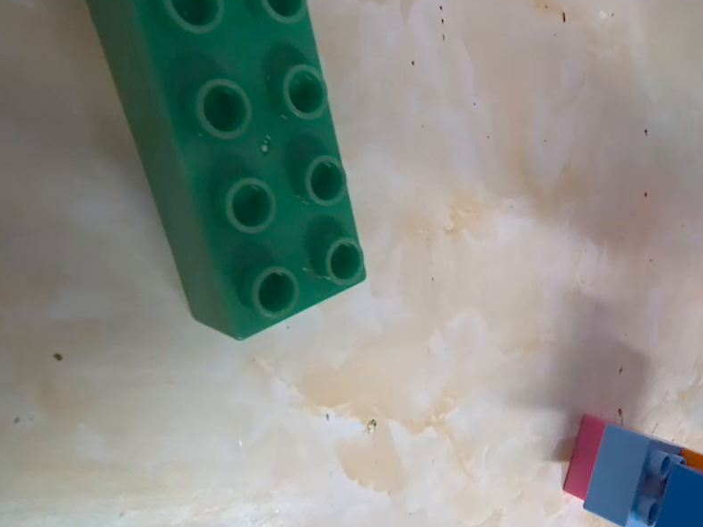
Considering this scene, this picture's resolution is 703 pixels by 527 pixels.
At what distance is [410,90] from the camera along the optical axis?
161 mm

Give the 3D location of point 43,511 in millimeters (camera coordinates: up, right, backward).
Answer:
(-42, -53, -125)

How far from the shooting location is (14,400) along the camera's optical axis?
12.1 cm

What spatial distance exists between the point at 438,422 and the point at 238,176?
0.100 metres

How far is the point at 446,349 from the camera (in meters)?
0.180

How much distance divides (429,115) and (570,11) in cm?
7.4

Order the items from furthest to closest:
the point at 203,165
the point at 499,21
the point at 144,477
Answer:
the point at 499,21 > the point at 144,477 > the point at 203,165

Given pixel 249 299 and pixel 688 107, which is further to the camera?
pixel 688 107

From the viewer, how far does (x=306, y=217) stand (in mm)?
126

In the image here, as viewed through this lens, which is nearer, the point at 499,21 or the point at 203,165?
the point at 203,165

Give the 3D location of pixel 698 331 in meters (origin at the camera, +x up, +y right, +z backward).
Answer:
(-0.034, 0.190, -0.295)

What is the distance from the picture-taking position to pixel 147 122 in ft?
0.385

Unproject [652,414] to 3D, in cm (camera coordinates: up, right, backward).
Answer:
(-7.1, 15.0, -27.3)

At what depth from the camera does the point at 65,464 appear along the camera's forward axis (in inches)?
4.96

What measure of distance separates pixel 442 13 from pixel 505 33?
0.084ft

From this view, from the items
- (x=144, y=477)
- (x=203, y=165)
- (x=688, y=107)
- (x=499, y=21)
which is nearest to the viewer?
(x=203, y=165)

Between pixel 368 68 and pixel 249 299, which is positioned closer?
pixel 249 299

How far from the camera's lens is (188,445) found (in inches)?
5.47

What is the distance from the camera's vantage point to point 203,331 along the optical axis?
0.451 ft

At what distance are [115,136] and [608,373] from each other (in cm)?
20.2

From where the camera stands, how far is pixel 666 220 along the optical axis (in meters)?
0.256

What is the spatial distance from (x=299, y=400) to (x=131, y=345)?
0.040 meters

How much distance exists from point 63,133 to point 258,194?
0.033m
